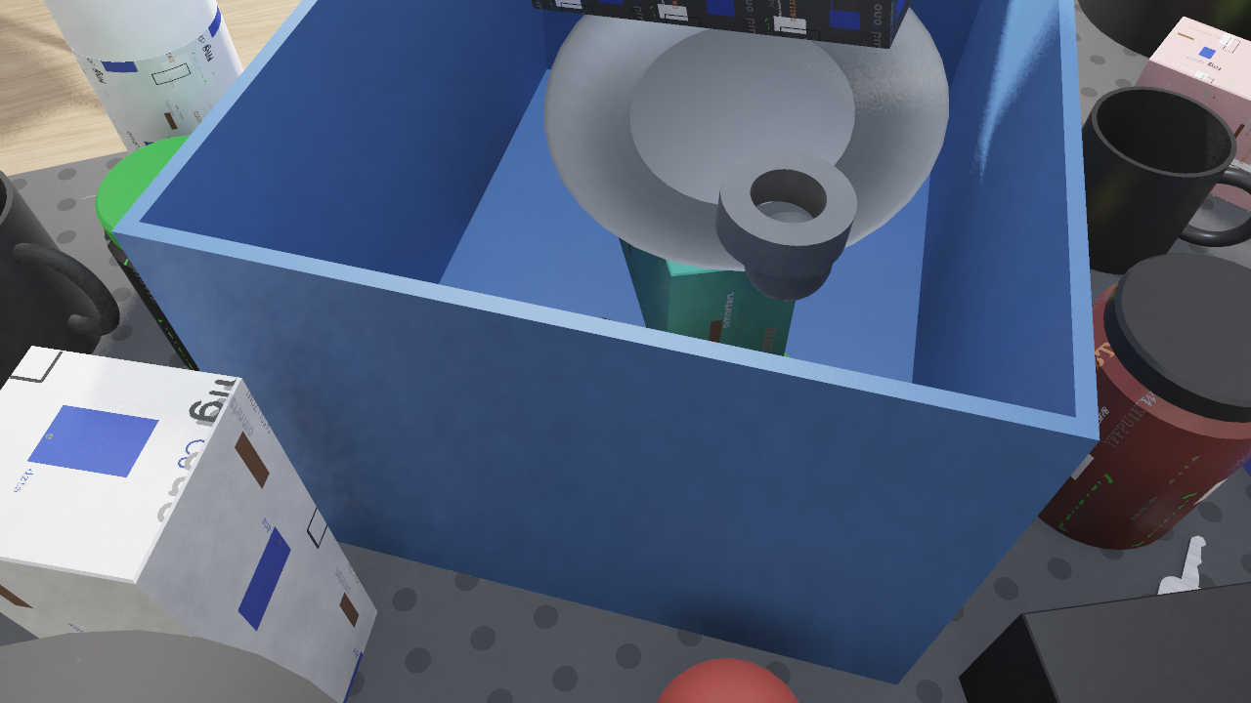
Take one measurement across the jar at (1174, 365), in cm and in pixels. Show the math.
Physical size ≈ 14.8 cm
Endpoints: (1127, 549), (1204, 255)
Size in the image = √((1204 - 1127)² + (549 - 255)²) = 304 px
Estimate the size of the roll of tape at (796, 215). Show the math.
Physical size ≈ 5.5 cm
Endpoints: (718, 200), (851, 226)
Size in the image = √((851 - 718)² + (226 - 200)²) = 136 px
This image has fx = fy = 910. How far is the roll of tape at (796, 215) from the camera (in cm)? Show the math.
Distance = focal length × physical size / size in the image = 910 × 5.5 / 136 = 36.8 cm
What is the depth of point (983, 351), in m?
0.368
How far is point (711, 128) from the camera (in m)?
0.479
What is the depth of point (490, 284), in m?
0.561
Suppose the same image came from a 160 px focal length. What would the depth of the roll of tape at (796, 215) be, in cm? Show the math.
Distance = focal length × physical size / size in the image = 160 × 5.5 / 136 = 6.5 cm
